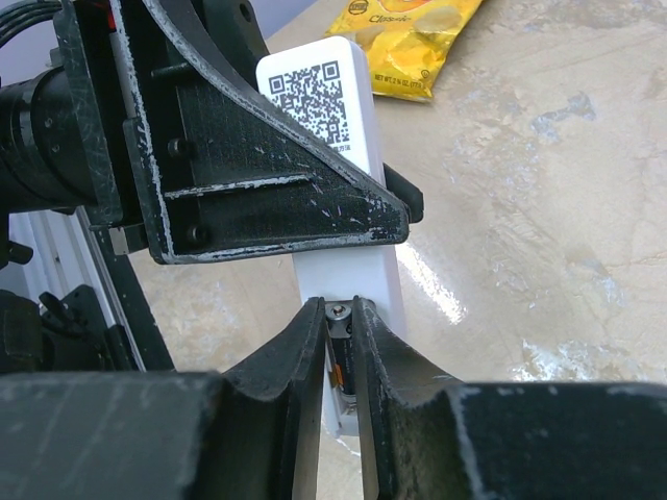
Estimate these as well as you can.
**Question:** In this picture, how far from the camera is point <197, 432>, in centimetres? A rough figure will do.
**Answer:** 3

**Question:** distance camera point <122, 233>
Measure in centimetres. A rough figure will do.
**Answer:** 13

**Question:** Does point <83, 291> lie farther from the camera than point <441, 446>? Reply YES or NO.
**Answer:** YES

**Question:** Which of these is closer to the viewer: point <373, 239> or point <570, 249>?
**Answer:** point <373, 239>

**Question:** How far back from the lens is point <106, 34>, in centimetres? A rough figure will do.
**Answer:** 13

**Question:** What is the distance between point <83, 291> and point <106, 34>, measured point to point, in centimetres? A rough figure will do.
**Answer:** 40

